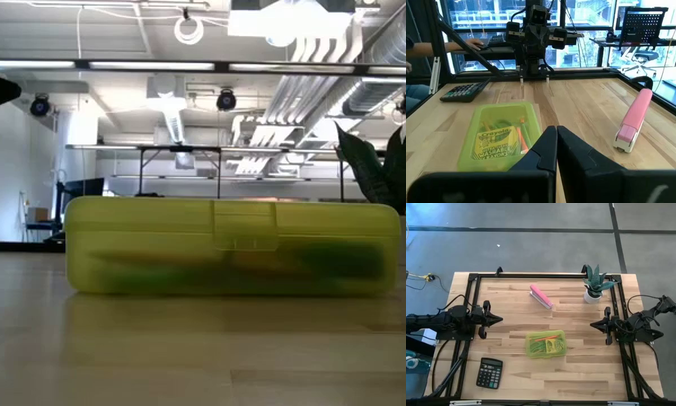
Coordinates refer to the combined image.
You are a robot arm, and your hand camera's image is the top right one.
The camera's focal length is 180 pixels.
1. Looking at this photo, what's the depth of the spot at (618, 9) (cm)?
Roughly 282.1 cm from the viewpoint.
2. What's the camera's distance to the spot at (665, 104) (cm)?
Maybe 53.2 cm.
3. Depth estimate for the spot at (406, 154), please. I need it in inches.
Maybe 14.0 in.
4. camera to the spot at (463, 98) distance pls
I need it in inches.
22.4 in from the camera.
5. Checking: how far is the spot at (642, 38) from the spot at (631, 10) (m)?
Straight line: 0.365 m.
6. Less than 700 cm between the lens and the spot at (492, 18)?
Yes
